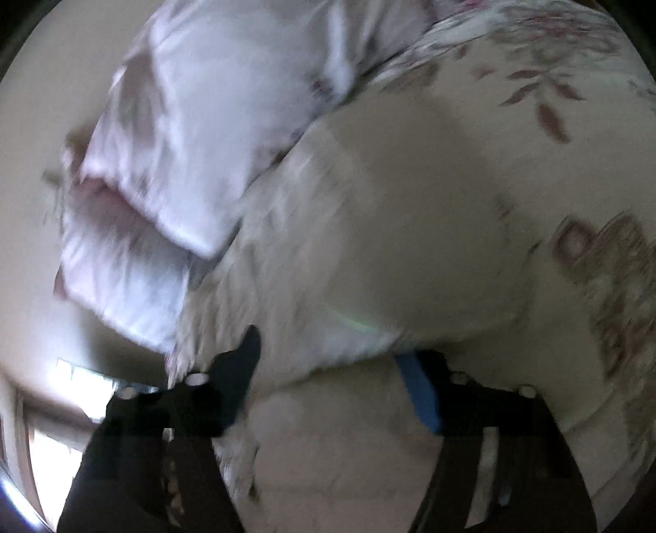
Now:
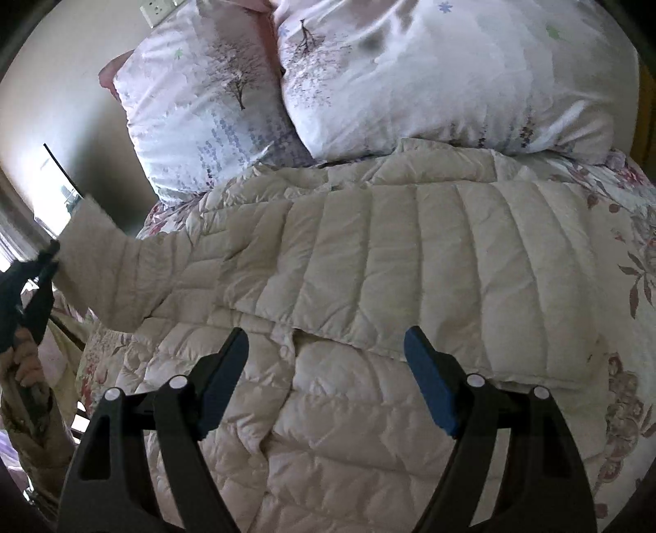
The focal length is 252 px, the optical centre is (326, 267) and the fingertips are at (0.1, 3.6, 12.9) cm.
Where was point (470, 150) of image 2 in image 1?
[293, 151]
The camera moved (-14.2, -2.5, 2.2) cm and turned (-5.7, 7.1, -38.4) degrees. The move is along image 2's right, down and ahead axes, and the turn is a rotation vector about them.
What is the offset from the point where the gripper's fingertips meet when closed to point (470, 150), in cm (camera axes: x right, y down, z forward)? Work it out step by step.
In image 1: (293, 151)
Lens distortion: too large to triangulate
Estimated depth ≈ 23.5 cm
Right of the camera ≈ 16.7 cm
Down from the camera ≈ -13.6 cm
Offset = (right, down, depth) − fingertips = (16.7, -13.6, 23.5) − (0.1, 3.6, 12.9) = (16.6, -17.2, 10.6) cm
Between the fingers? no
